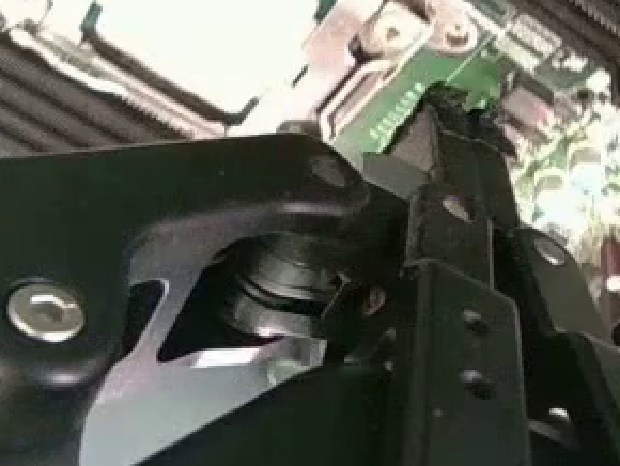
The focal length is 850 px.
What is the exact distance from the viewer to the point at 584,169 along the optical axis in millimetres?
190

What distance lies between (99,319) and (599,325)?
64 mm

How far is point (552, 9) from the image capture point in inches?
6.57

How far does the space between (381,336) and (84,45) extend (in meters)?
0.136

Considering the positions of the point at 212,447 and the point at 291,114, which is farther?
the point at 291,114

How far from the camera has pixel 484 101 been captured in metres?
0.192

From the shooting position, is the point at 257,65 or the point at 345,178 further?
the point at 257,65

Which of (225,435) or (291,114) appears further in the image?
(291,114)

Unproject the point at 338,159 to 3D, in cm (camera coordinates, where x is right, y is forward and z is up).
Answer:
(0.4, 11.2, 1.0)

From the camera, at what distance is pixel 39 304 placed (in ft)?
0.239

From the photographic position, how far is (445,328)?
0.086 m

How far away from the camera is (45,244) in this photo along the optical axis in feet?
0.259

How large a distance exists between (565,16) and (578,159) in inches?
1.50

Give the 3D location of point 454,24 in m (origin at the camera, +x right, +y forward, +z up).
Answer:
(0.031, 0.177, 0.045)

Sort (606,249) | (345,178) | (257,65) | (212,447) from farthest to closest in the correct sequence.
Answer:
(606,249) → (257,65) → (345,178) → (212,447)

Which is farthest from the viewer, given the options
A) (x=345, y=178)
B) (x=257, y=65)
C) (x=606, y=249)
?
(x=606, y=249)

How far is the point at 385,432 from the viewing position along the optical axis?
0.256 feet

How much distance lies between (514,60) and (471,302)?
103 millimetres

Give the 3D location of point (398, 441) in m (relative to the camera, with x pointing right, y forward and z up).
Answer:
(0.008, 0.074, -0.018)

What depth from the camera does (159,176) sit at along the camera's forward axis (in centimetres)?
9.4

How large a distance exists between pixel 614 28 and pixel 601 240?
0.068 meters

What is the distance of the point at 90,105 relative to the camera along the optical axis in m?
0.222
